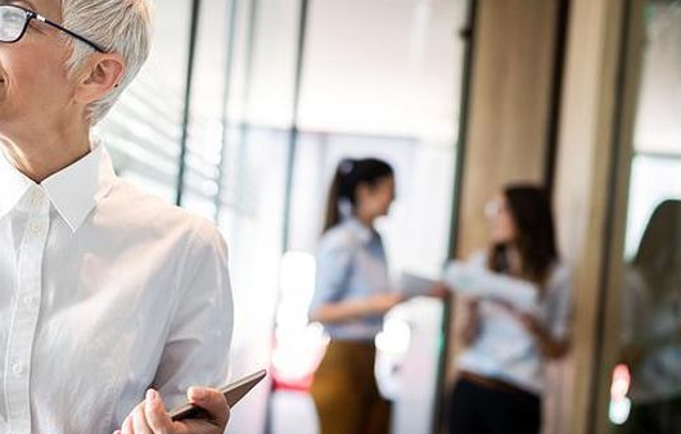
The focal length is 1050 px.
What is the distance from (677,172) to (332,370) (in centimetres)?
157

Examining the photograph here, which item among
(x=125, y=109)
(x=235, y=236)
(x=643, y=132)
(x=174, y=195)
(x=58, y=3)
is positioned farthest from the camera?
(x=235, y=236)

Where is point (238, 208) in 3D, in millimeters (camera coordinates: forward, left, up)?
(4823, 472, 39)

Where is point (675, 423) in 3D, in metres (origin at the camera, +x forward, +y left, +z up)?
(3.13, -0.96, -0.60)

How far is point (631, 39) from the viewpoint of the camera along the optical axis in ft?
13.6

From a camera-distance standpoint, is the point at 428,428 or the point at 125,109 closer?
the point at 125,109

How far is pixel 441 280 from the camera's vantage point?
14.1 feet

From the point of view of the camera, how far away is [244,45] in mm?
4649

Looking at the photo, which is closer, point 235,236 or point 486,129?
point 235,236

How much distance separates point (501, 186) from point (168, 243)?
15.7 feet

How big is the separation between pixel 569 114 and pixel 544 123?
89 centimetres

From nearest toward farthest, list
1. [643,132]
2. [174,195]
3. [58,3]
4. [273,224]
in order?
1. [58,3]
2. [174,195]
3. [643,132]
4. [273,224]

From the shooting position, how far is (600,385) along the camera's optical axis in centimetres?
411

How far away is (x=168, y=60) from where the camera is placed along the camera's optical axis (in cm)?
299

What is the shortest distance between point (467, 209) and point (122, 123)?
3621 mm

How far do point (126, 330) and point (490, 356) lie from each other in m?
3.06

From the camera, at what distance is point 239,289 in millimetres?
4672

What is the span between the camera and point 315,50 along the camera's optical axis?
6071 millimetres

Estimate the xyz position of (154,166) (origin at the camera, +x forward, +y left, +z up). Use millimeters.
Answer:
(2930, 524, 144)

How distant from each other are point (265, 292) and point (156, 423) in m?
4.49

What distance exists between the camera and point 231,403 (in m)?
1.20

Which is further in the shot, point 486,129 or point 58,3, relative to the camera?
point 486,129

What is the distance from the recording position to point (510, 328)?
416 centimetres
